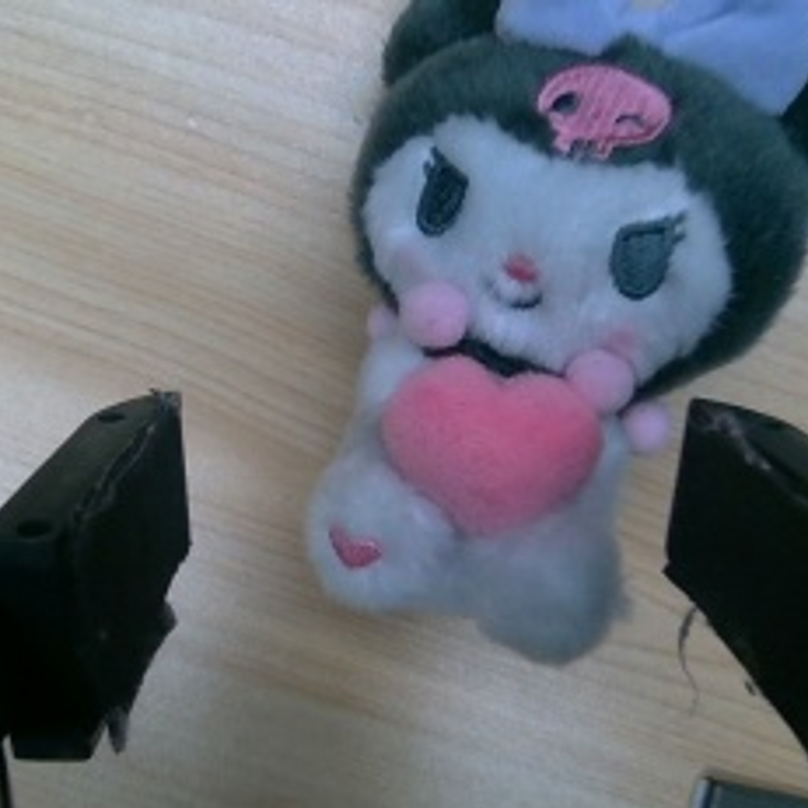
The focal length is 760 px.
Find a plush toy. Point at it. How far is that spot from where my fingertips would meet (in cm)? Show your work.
Where the fingertips would meet: pixel (426, 463), depth ~ 11.2 cm
Plush toy: pixel (554, 316), depth ~ 11.5 cm
Forward = object depth - fingertip depth = 11.5 - 11.2 = 0.3 cm
Right of the fingertips ~ 2.0 cm
Down from the fingertips ~ -2.2 cm
Distance = sqrt(forward**2 + right**2 + down**2) = sqrt(0.3**2 + 2.0**2 + (-2.2)**2) = 3.0 cm
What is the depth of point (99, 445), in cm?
8.6
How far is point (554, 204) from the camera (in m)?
0.110
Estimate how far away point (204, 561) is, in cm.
15.8
